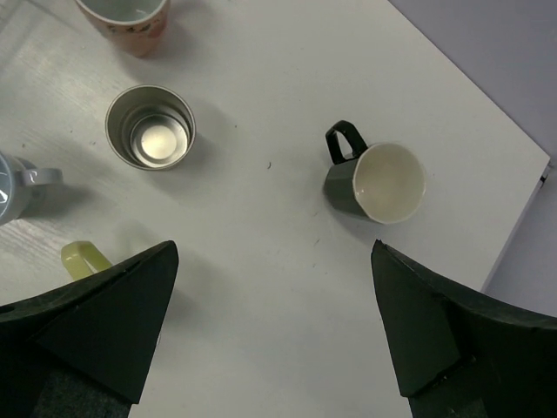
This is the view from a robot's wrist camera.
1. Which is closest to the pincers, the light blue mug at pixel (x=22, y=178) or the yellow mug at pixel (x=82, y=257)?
The yellow mug
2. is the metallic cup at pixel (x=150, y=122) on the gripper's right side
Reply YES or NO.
NO
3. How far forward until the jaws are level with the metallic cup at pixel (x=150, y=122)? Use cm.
23.6 cm
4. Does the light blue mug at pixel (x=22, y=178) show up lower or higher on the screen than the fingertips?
Higher
